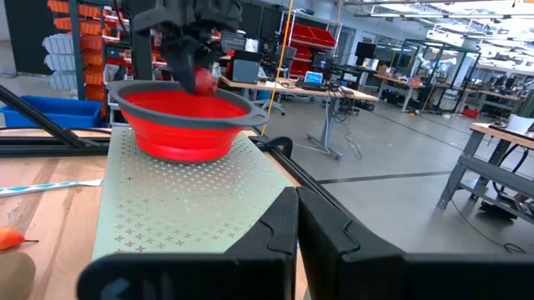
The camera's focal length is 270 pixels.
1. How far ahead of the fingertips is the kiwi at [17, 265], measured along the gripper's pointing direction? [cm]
14.4 centimetres
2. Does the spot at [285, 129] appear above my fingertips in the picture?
yes
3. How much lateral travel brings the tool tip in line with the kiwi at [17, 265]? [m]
left 0.304 metres
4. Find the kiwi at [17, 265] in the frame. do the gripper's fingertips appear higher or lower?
higher
